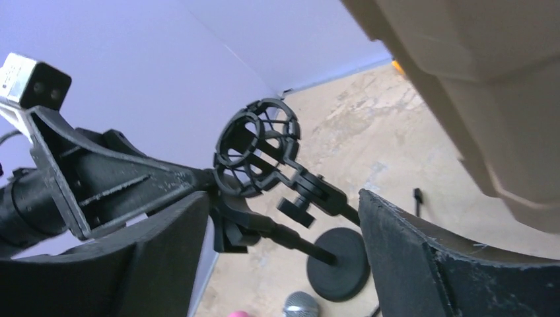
What depth does the camera see the spot at <53, 174> at?
a: 29.6 centimetres
b: 19.9 centimetres

b

Please tell me the depth of the spot at <355, 249> as seen from the camera.
a: 70.3 centimetres
b: 41.8 centimetres

b

What is the depth value of the spot at <18, 86>?
a: 22.6 centimetres
b: 12.4 centimetres
c: 6.8 centimetres
d: 3.7 centimetres

a

Which one is closer to the lens, the spot at <113, 210> or the spot at <127, 271>, in this image?
a: the spot at <127, 271>
b: the spot at <113, 210>

a

Could you estimate how far the spot at <67, 86> is from the camera?
a: 43.5 centimetres
b: 26.2 centimetres

b

